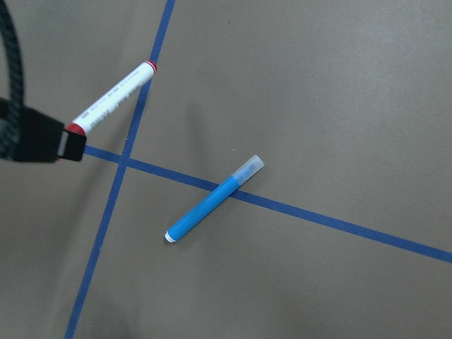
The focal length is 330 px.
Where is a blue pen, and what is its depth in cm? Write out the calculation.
Location: (212, 200)
Edge pixels: (166, 240), (261, 159)
Size in the image = √((261 - 166)² + (240 - 159)²) = 125 px
Real size ≈ 13.4 cm
Distance = focal length · real size / size in the image = 330 · 13.4 / 125 = 35.4 cm
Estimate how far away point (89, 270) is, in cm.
36.7
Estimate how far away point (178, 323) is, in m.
0.352
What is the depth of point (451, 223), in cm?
33.2
